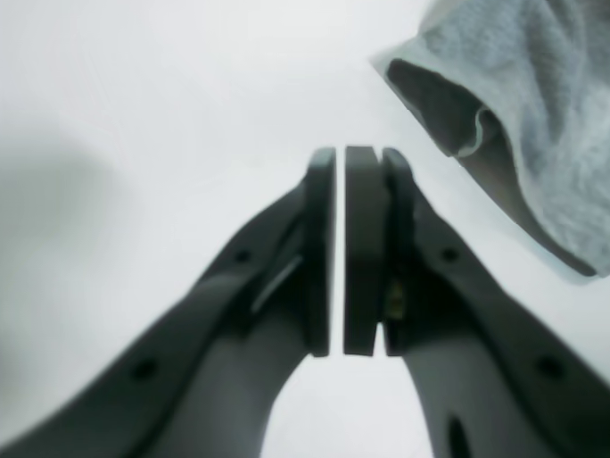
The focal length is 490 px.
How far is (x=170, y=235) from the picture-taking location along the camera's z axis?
204mm

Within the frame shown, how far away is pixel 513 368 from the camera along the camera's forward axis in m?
0.062

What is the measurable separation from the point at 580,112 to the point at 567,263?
0.298 ft

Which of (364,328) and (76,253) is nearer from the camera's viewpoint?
(364,328)

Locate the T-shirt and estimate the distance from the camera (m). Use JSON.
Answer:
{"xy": [604, 113], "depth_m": 0.271}

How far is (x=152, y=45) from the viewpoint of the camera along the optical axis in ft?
0.732

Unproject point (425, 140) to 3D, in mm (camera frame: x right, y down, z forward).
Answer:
(62, -45, 242)

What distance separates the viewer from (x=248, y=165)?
219mm

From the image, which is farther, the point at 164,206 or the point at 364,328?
the point at 164,206

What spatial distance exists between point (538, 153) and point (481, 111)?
40 millimetres

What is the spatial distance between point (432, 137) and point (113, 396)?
0.695 feet

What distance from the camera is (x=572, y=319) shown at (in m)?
0.237

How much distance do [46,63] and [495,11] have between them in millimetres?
226

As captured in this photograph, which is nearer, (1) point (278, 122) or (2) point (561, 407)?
(2) point (561, 407)

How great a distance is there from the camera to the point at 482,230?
0.237m

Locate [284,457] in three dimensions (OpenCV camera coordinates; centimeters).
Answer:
(-0.7, 8.8, 19.3)

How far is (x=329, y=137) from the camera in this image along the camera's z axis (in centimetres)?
23.1

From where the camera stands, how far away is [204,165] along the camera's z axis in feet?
0.704
